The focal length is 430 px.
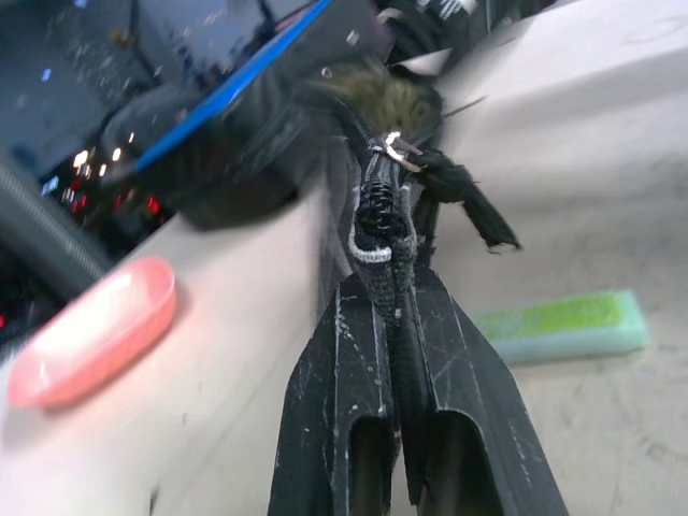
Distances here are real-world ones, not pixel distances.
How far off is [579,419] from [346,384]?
0.405 ft

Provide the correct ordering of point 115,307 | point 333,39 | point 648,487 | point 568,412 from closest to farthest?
point 648,487, point 568,412, point 115,307, point 333,39

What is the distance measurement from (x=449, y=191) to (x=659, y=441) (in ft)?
0.348

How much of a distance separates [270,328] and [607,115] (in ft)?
0.900

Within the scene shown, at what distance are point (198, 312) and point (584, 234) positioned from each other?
0.285 metres

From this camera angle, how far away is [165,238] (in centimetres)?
57.5

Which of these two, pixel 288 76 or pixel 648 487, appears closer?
pixel 648 487

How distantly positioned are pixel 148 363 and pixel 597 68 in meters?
0.441

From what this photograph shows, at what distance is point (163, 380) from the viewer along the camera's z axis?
0.975ft

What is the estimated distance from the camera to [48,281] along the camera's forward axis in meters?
0.752

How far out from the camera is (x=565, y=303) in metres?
0.172

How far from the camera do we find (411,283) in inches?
3.06

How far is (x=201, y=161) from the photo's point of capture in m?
0.395

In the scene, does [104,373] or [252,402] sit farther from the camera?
[104,373]

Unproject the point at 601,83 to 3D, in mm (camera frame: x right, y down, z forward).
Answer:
(203, -142, 334)

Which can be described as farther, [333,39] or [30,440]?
[333,39]

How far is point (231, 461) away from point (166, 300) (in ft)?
0.532

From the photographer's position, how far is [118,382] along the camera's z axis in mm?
323

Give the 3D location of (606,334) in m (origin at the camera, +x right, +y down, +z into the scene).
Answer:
(0.097, 0.027, 0.157)

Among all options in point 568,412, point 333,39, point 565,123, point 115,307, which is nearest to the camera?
point 568,412

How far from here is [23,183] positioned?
2.187 ft

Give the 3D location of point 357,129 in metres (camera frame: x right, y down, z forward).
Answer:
(0.003, -0.035, 0.114)

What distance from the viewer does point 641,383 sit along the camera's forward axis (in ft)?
0.485
